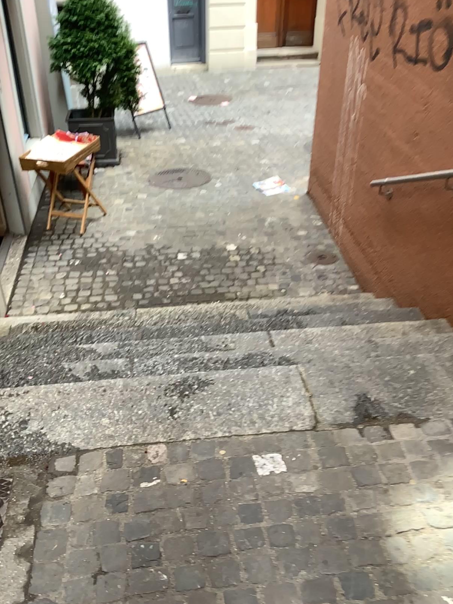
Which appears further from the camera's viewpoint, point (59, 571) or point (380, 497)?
point (380, 497)

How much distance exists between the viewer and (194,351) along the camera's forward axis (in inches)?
117

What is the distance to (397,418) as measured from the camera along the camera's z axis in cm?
228

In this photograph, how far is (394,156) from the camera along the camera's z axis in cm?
399

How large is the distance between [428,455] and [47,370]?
1763 mm

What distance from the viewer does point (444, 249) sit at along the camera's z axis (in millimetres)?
3350

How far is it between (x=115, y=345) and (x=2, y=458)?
4.10 ft

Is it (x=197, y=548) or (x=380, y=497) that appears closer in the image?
(x=197, y=548)

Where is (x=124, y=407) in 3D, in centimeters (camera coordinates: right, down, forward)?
(-40, 42, 235)

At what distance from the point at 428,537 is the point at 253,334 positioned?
5.48 feet

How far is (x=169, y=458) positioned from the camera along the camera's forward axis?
2.11m

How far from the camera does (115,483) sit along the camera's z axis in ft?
6.58

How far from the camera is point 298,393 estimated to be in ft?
7.91

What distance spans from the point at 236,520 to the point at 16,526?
0.69 meters

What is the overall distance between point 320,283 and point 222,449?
2852mm

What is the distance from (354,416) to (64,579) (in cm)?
118

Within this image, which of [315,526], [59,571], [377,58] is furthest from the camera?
[377,58]

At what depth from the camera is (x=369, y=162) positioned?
14.6 ft

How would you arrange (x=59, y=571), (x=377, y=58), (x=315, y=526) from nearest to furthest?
(x=59, y=571) → (x=315, y=526) → (x=377, y=58)

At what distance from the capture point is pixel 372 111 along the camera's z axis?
432 cm

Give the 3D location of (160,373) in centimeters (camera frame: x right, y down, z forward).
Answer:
(-29, 32, 263)

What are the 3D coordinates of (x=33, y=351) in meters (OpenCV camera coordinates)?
(-1.05, 0.27, 3.25)

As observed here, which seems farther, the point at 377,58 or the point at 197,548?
the point at 377,58
